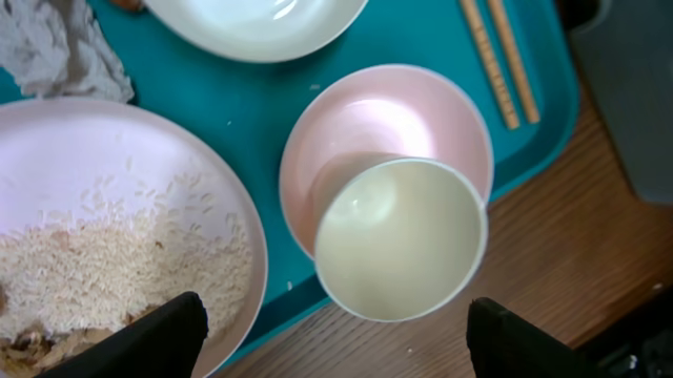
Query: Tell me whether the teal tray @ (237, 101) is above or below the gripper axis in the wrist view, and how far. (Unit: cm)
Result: Up by 3.1 cm.
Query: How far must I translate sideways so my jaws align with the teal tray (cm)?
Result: Left by 5.9 cm.
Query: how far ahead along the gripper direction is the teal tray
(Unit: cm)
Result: 13.4 cm.
